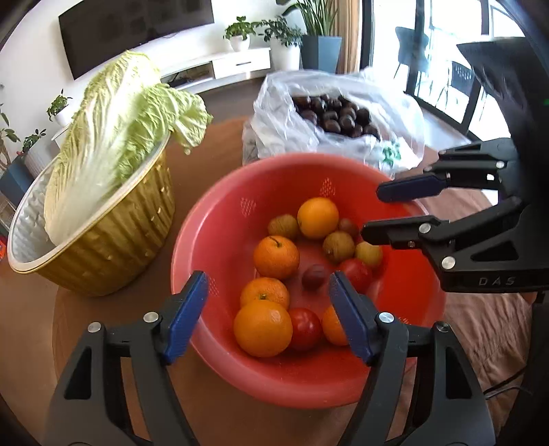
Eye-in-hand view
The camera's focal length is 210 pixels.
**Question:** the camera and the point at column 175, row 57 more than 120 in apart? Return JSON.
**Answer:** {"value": false}

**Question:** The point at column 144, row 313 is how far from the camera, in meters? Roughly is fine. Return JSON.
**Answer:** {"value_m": 0.16}

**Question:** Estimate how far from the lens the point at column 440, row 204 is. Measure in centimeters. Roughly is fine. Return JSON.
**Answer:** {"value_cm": 21}

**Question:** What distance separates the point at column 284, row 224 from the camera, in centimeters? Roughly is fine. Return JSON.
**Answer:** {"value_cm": 18}

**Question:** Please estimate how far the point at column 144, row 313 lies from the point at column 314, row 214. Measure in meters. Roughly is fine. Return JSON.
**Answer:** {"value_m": 0.18}

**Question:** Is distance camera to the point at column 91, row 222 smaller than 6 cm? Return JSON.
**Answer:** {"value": false}

